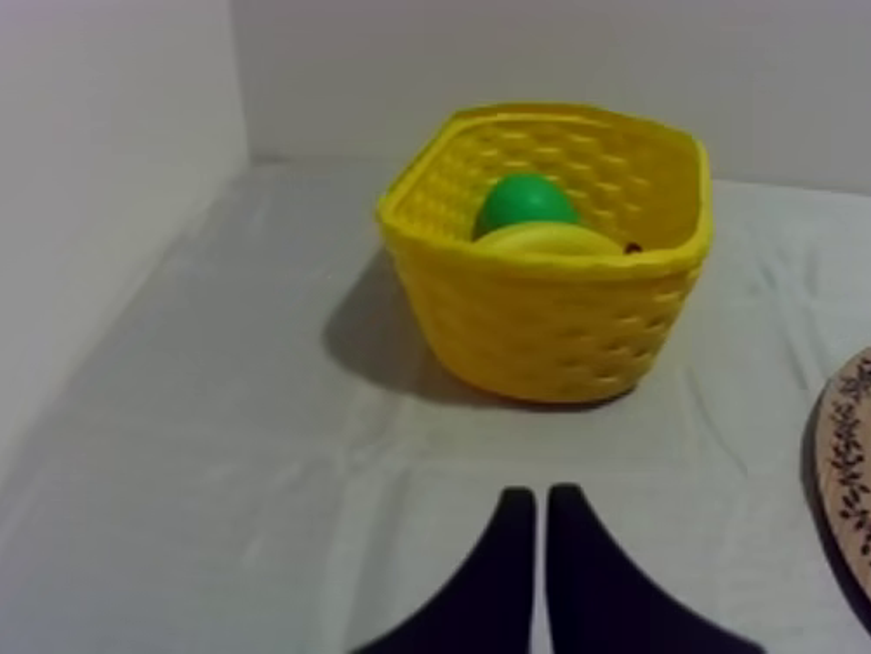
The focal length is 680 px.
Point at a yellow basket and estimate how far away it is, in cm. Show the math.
Location: (543, 324)
Endpoints: (392, 253), (704, 253)
Span in the image = 704 - 392 = 312 px
True span ≈ 16.2 cm
Distance from the camera = focal length × true span / span in the image = 680 × 16.2 / 312 = 35.3 cm
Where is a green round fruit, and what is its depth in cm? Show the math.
Location: (527, 199)
Endpoints: (482, 208), (564, 196)
Span in the image = √((564 - 482)² + (208 - 196)²) = 83 px
True span ≈ 6.1 cm
Distance from the camera = focal length × true span / span in the image = 680 × 6.1 / 83 = 50.0 cm
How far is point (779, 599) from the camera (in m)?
0.283
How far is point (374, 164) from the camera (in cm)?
66.4
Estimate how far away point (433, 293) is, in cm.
34.8
